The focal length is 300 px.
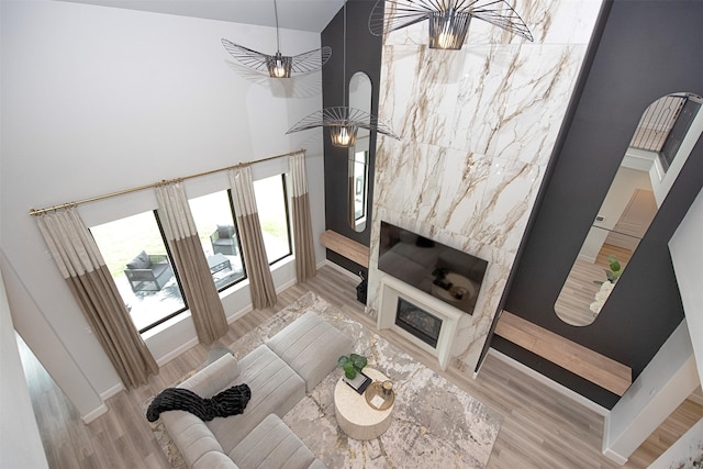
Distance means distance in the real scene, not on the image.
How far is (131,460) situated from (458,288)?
4.40 meters

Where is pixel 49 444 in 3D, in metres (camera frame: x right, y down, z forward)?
(-3.56, 2.48, 3.56)

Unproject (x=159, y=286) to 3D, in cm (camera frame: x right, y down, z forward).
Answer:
(-280, 75, 441)

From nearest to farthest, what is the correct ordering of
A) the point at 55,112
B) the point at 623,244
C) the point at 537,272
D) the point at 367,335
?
the point at 55,112 → the point at 623,244 → the point at 537,272 → the point at 367,335

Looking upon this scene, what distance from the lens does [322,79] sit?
16.7ft

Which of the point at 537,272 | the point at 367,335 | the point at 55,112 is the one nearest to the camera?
the point at 55,112

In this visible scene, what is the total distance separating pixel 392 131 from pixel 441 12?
6.89 ft

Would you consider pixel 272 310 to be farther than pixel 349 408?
Yes

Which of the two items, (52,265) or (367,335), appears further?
(367,335)

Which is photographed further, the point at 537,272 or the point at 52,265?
the point at 537,272

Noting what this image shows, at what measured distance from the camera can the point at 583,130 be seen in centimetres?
324

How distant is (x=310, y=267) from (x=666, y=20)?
5.68m

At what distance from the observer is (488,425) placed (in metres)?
3.85

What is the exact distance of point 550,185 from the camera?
3.58 m

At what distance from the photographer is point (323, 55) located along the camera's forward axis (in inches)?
193

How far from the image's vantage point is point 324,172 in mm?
5867

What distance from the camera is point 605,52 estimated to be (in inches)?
116

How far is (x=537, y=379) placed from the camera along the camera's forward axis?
4422 mm

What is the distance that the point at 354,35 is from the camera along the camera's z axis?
4.46 meters

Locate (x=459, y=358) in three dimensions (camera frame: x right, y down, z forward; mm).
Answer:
(1613, 1850, 4496)

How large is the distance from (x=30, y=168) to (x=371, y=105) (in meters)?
4.04

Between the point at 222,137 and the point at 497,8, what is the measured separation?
3.46 m

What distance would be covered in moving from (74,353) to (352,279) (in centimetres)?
433
